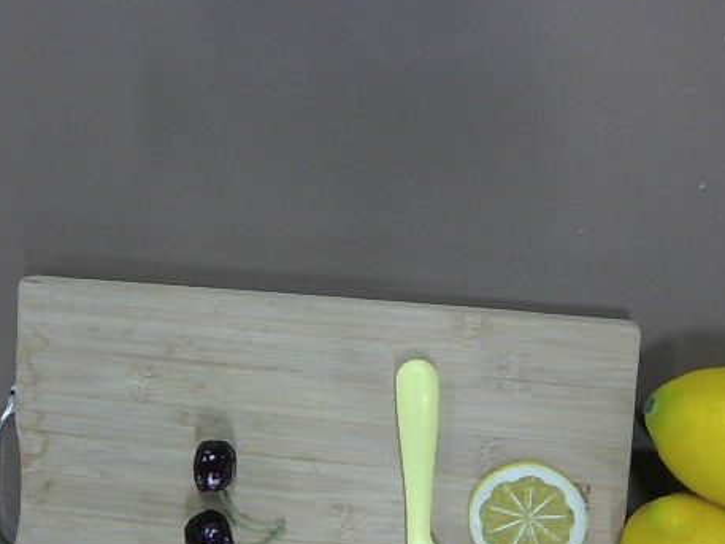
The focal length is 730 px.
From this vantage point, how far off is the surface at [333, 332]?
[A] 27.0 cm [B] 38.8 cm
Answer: B
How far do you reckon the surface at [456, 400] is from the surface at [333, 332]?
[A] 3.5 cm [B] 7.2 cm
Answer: B
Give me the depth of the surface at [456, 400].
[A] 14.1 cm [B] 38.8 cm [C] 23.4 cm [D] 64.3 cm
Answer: B
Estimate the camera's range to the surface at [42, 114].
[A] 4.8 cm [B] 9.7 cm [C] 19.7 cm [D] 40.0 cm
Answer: D
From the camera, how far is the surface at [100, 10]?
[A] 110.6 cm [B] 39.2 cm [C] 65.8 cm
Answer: B
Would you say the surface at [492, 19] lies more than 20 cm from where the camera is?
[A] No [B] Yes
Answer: B
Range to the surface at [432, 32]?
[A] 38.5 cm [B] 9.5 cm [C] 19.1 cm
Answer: A
